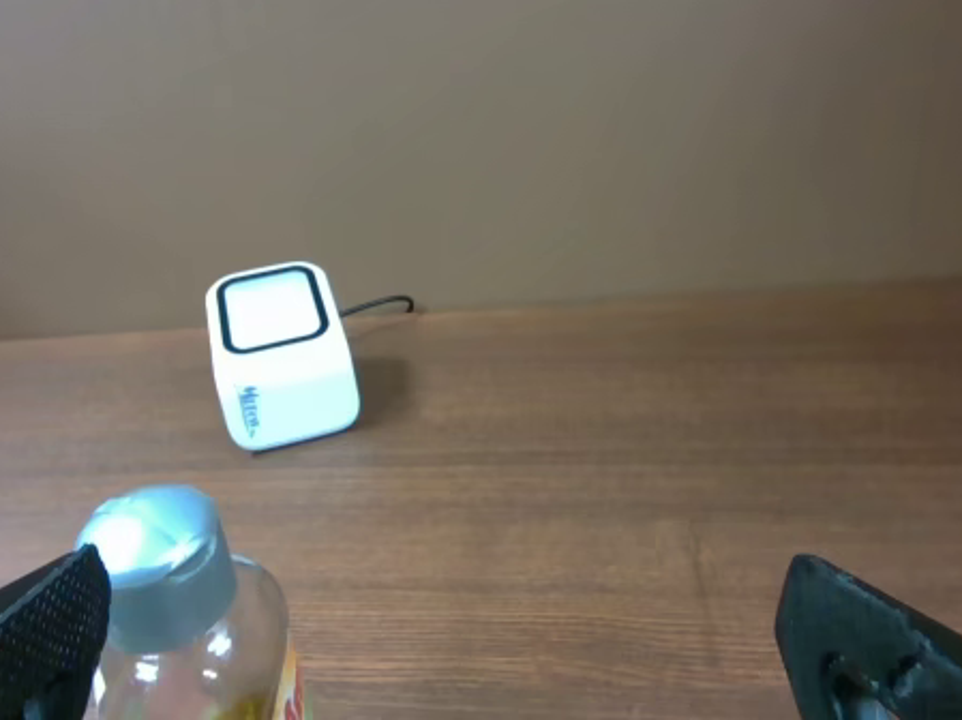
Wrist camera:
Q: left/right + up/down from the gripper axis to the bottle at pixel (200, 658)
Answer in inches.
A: left: 2.1 in, down: 2.4 in
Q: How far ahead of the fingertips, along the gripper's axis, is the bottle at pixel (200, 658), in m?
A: roughly 0.039 m
